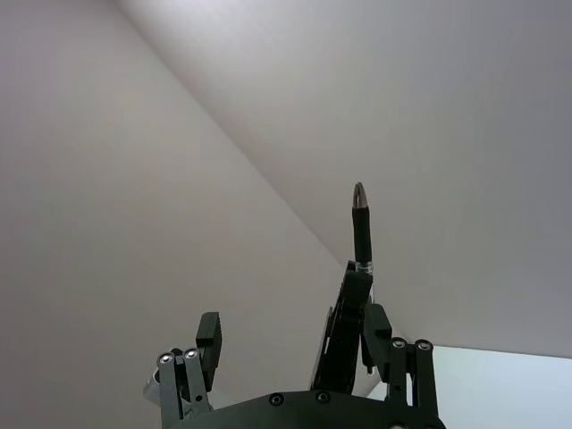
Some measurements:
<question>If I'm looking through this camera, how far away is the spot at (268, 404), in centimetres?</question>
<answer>9.8 centimetres</answer>
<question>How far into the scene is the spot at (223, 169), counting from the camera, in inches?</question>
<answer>33.6 inches</answer>
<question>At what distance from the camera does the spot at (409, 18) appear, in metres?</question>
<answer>0.360 metres</answer>
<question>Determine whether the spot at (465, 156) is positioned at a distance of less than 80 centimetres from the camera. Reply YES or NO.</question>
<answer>YES</answer>
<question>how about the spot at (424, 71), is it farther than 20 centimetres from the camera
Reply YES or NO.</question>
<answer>YES</answer>
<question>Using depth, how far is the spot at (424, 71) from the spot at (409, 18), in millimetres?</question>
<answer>57 millimetres</answer>
